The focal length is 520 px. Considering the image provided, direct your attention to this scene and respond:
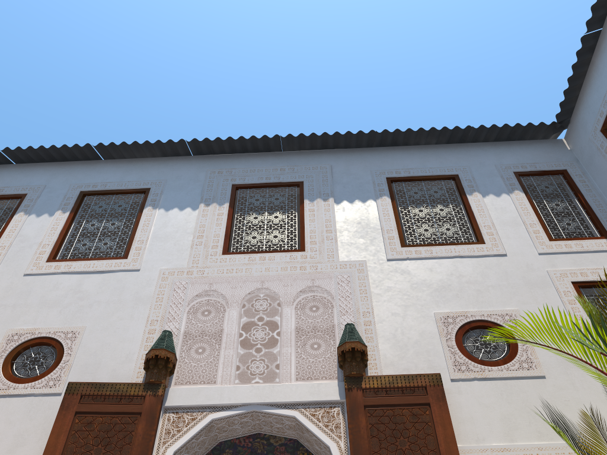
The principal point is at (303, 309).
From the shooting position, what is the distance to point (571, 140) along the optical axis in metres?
4.84

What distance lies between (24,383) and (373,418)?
2.19m

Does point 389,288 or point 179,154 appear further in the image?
point 179,154

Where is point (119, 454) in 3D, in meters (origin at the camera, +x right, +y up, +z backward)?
(-1.00, -0.79, -2.82)

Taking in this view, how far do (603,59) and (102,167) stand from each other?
14.8 ft

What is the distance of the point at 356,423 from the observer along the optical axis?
289 centimetres

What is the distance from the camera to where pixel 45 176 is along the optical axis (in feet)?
16.1

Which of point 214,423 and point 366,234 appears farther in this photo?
point 366,234

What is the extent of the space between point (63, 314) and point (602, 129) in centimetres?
451

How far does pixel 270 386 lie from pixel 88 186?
2886 mm

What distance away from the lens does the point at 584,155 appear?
15.2 ft

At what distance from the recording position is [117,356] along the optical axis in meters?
3.38

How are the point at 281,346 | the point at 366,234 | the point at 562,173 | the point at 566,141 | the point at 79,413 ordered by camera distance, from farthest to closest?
the point at 566,141 → the point at 562,173 → the point at 366,234 → the point at 281,346 → the point at 79,413

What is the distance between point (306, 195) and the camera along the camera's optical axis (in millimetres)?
4514

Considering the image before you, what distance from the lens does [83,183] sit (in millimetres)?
4797

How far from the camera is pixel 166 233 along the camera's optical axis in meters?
4.25

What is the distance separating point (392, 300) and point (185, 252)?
1652 mm

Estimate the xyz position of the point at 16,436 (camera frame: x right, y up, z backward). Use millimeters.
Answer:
(-1664, -739, -3008)

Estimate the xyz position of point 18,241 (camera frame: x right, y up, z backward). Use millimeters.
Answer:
(-2343, 559, -4262)

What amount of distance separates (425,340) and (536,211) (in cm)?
173

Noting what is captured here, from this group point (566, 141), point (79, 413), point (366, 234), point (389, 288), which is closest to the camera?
point (79, 413)

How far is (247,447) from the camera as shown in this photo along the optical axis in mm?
3186

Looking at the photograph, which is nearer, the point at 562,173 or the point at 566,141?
the point at 562,173
